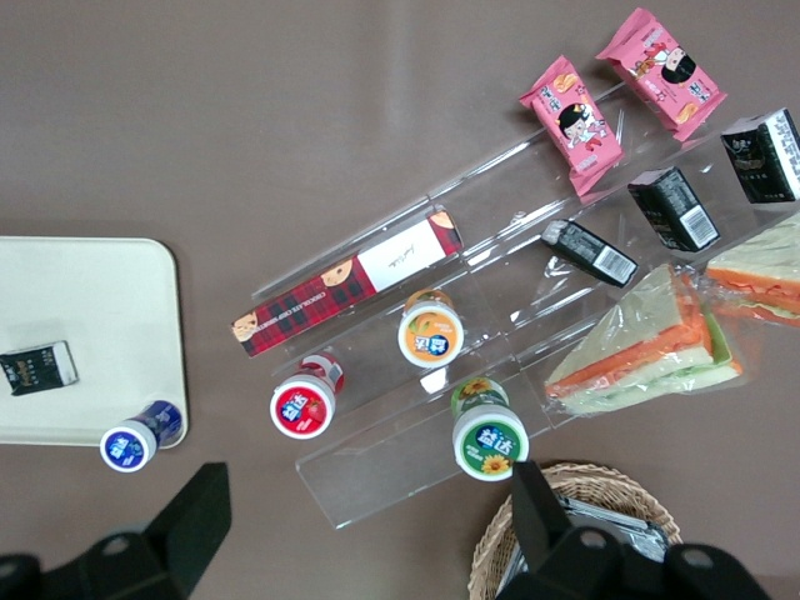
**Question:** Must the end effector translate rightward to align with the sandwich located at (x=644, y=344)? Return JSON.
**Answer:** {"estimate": true}

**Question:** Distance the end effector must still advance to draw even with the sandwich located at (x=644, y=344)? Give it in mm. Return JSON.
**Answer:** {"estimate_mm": 186}

